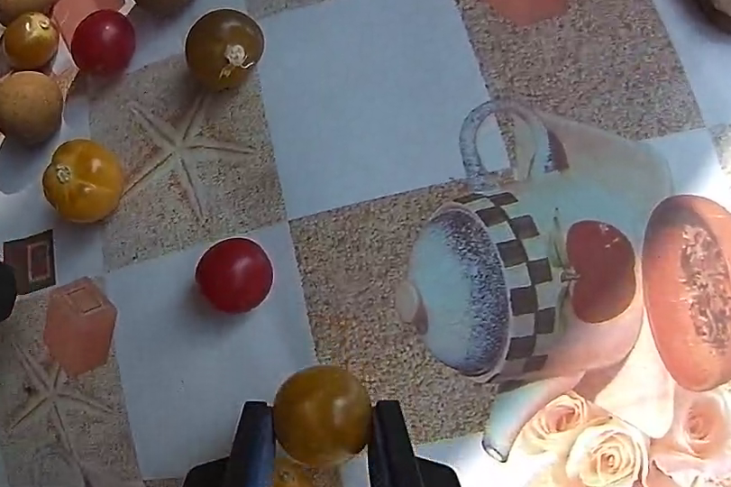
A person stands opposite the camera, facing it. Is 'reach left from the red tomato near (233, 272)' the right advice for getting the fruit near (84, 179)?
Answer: no
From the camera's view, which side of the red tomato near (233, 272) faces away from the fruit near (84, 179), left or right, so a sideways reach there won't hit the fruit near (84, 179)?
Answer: right
